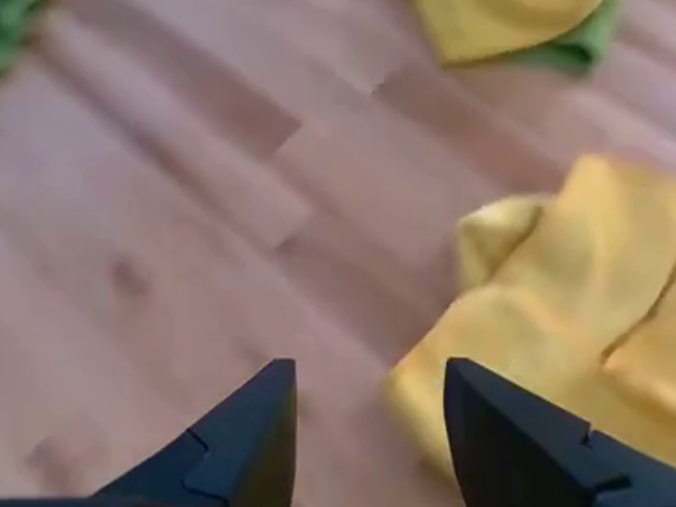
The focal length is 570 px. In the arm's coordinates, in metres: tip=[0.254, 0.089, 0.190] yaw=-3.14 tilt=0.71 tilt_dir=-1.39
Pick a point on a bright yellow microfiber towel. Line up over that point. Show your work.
Bright yellow microfiber towel: at (598, 311)
Going straight down, the gripper lands at: (402, 445)
Error right in the picture ≈ 0.106 m
Error up in the picture ≈ 0.066 m
Picture right, in the arm's axes = (cos(yaw), sin(yaw)) = (cos(-3.14), sin(-3.14)) = (-1.000, -0.002)
Picture up, in the arm's axes = (-sin(yaw), cos(yaw)) = (0.002, -1.000)
Move = error right × picture right + error up × picture up = 0.106 × (-1.000, -0.002) + 0.066 × (0.002, -1.000) = (-0.106, -0.066) m
Goal = tip + move = (0.254, 0.089) + (-0.106, -0.066) = (0.148, 0.023) m
Length of the move = √((-0.106)² + (-0.066)²) = 0.125 m
Lined up to begin with (within 0.02 m)? 0.125 ≥ 0.02, so no
